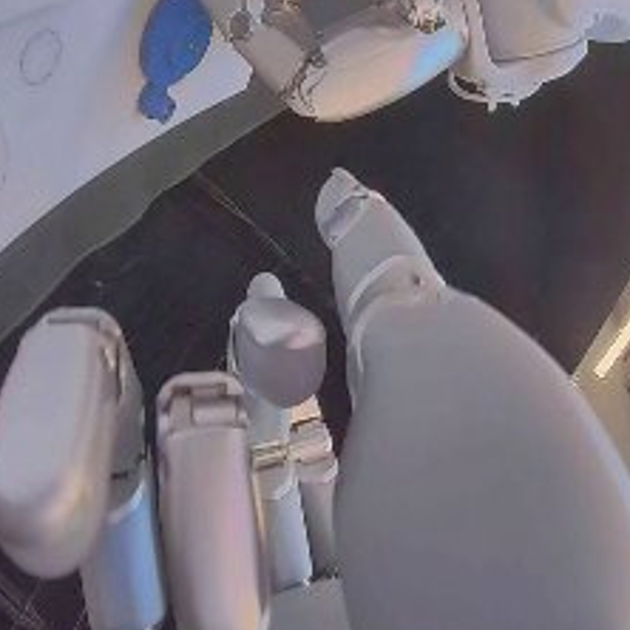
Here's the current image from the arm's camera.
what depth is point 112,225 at 30.7 centimetres
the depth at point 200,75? 29.9 centimetres
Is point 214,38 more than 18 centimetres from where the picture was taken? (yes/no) Yes
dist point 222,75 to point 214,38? 5.9 centimetres
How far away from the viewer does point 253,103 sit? 45.6 centimetres
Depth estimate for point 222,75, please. 33.3 centimetres
